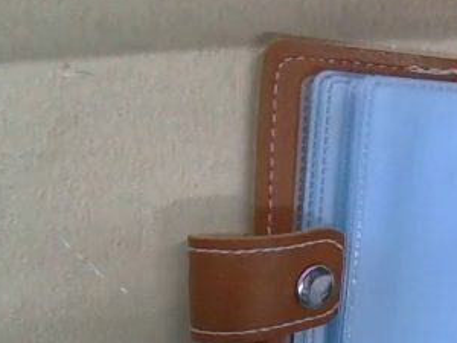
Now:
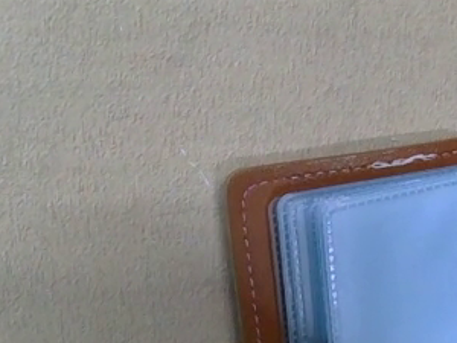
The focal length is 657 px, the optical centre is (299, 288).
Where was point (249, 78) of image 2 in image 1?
[127, 164]
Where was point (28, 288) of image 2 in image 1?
out of view
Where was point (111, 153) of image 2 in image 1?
out of view
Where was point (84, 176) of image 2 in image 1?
out of view
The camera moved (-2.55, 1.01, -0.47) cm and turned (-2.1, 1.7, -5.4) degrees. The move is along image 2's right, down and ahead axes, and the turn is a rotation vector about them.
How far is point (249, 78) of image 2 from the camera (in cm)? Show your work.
Same point in image 1: (127, 164)
Lens distortion: small
Corrected for the turn = (127, 164) rotated by (2.1, -1.7, 5.4) degrees = (118, 121)
Parallax in x = 118 − 249 = -131 px
Pixels from centre = 118 − 299 = -181 px
Depth = (focal length × move right − pixels from centre × move ahead) / parallax = (657 × (-2.55) − (-181) × (-0.47)) / (-131) = (-1675.35 − 85.07) / (-131) = -1760.42 / (-131) = 13.4 cm
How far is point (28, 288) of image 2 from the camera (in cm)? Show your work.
Same point in image 1: out of view, so can't triangulate
Depth by eye ≈ 13.3 cm
